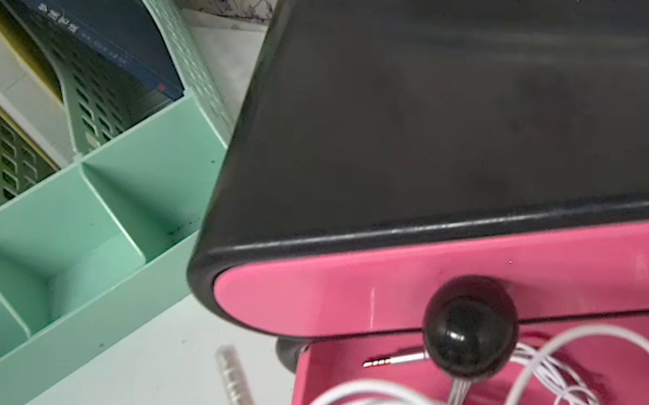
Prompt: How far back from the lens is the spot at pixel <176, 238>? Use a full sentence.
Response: The photo places the spot at pixel <176, 238> at a depth of 45.1 centimetres.

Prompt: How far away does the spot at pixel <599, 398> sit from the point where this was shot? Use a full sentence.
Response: The spot at pixel <599, 398> is at a depth of 20.1 centimetres.

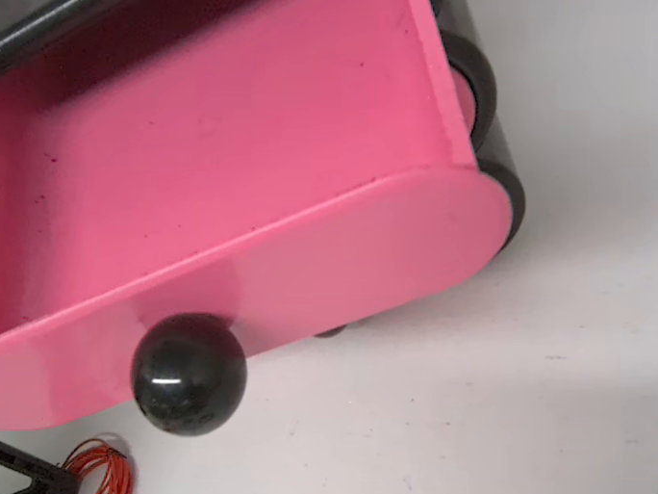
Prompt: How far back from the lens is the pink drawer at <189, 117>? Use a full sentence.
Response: The photo places the pink drawer at <189, 117> at a depth of 24.9 centimetres.

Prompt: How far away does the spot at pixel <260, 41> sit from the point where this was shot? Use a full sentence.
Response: The spot at pixel <260, 41> is at a depth of 25.2 centimetres.

